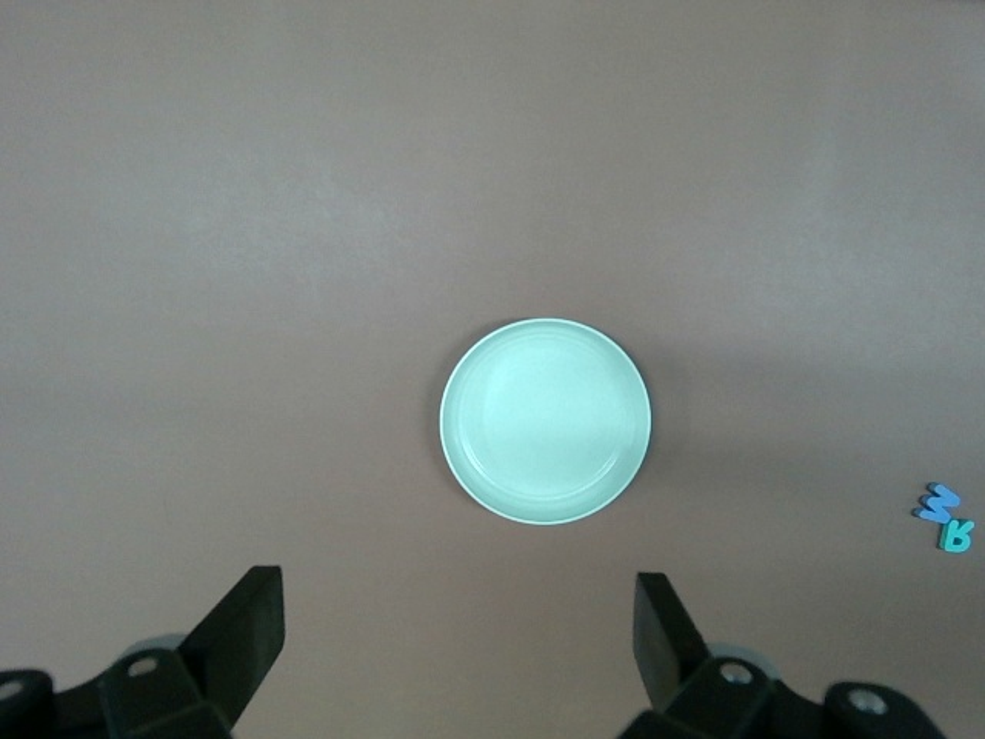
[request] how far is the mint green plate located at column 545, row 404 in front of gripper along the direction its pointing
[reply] 42.1 cm
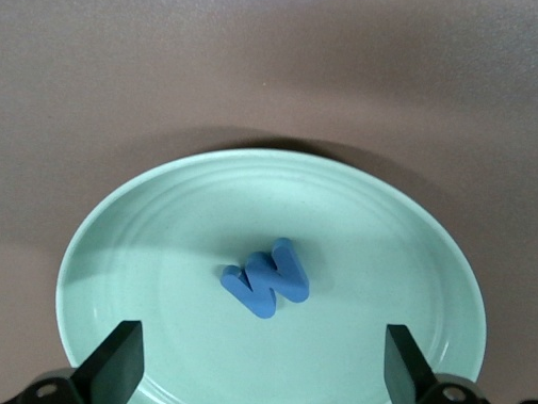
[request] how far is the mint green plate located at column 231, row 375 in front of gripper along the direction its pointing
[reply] 6.5 cm
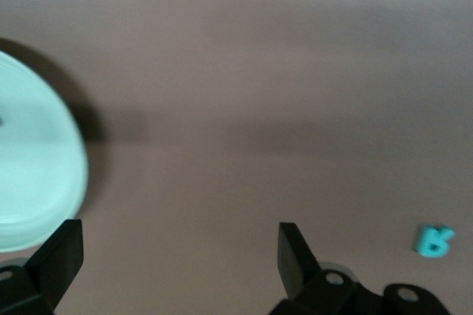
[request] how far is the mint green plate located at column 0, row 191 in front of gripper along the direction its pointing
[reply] 14.6 cm
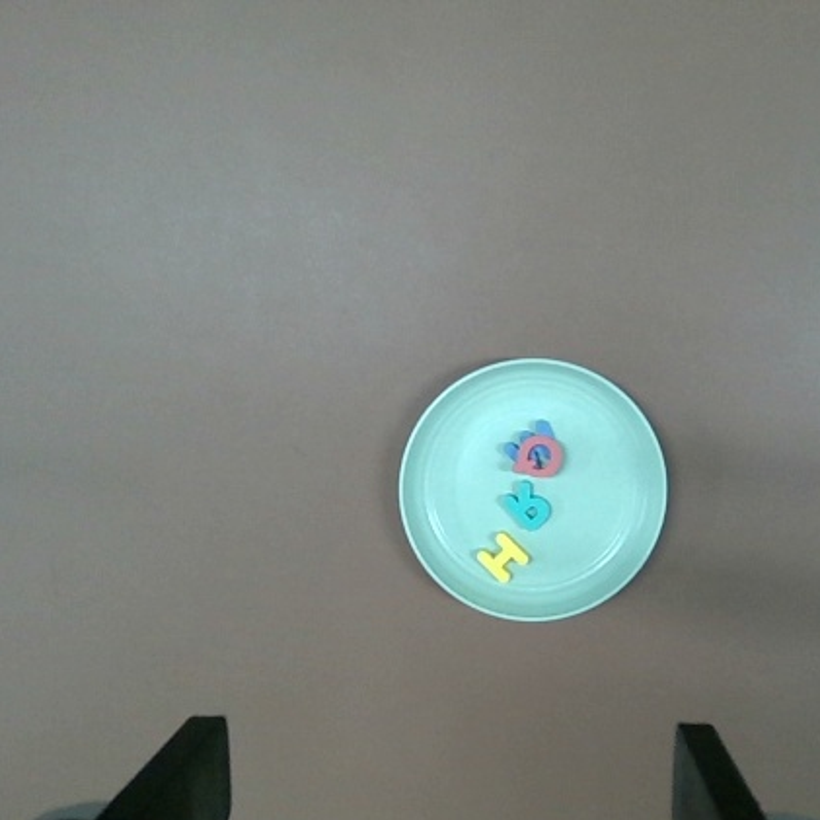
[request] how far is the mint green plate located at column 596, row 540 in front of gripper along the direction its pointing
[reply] 42.5 cm
